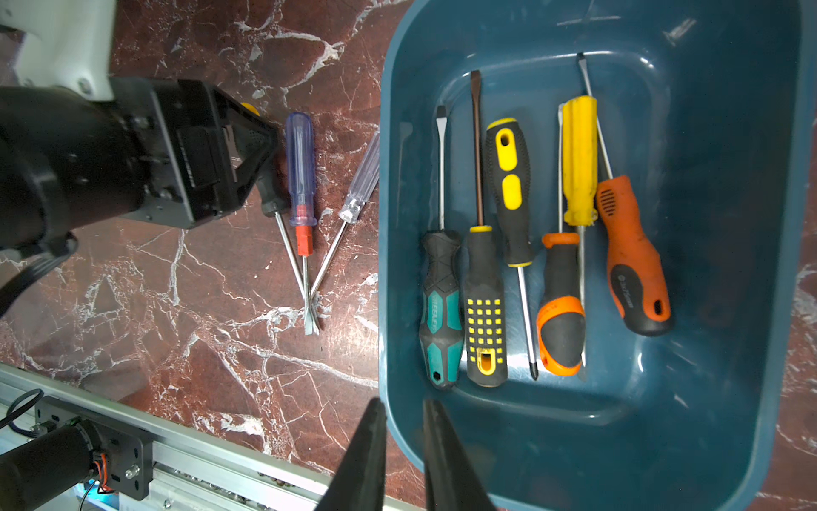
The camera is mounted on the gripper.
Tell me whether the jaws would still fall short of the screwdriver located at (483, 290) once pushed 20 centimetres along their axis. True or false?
False.
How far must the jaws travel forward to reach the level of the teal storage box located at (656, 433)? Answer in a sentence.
Projected onto the approach axis, the distance from the fingertips to the teal storage box located at (656, 433) comes to 37 millimetres.
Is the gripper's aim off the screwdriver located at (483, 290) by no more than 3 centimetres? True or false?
False.
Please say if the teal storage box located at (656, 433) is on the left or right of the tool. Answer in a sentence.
In the photo, the teal storage box located at (656, 433) is found to the right of the gripper.
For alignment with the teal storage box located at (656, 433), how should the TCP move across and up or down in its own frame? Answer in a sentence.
Aligning the claw with the teal storage box located at (656, 433) in the end effector's frame takes 139 millimetres to the right and 65 millimetres down.
